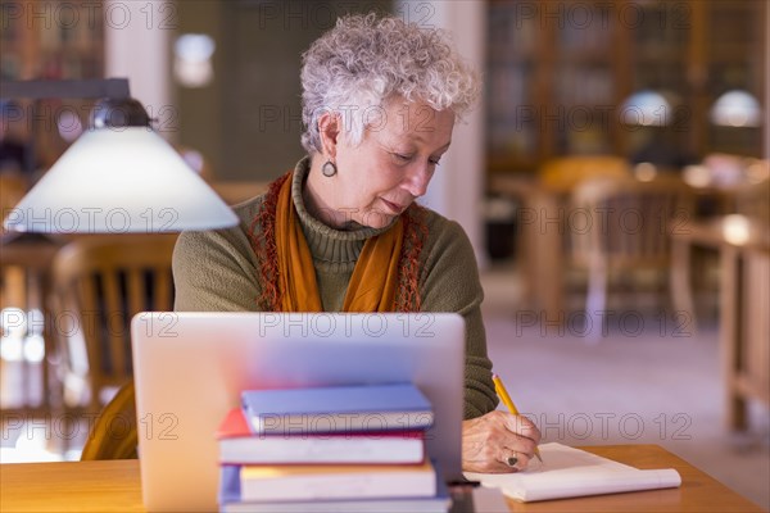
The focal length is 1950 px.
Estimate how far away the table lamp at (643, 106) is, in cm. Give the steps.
Opposite edges: (621, 108), (672, 108)
Actual size ~ 31.9 cm
Size in the image = 672 - 621 = 51 px
Depth = focal length * actual size / size in the image = 1950 * 31.9 / 51 = 1219.7 cm
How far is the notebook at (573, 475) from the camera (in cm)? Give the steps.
Opposite edges: (483, 486), (670, 468)
Actual size ~ 22.7 cm
Size in the image = sqrt((670 - 483)**2 + (486 - 468)**2) = 188 px
Depth = focal length * actual size / size in the image = 1950 * 22.7 / 188 = 235.5 cm
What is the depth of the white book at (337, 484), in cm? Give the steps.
Opposite edges: (239, 484), (437, 480)
Actual size ~ 20.3 cm
Size in the image = sqrt((437 - 239)**2 + (484 - 480)**2) = 198 px
Depth = focal length * actual size / size in the image = 1950 * 20.3 / 198 = 199.9 cm
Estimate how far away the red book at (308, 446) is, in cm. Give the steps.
Opposite edges: (216, 435), (423, 435)
Actual size ~ 21.3 cm
Size in the image = 423 - 216 = 207 px
Depth = focal length * actual size / size in the image = 1950 * 21.3 / 207 = 200.7 cm
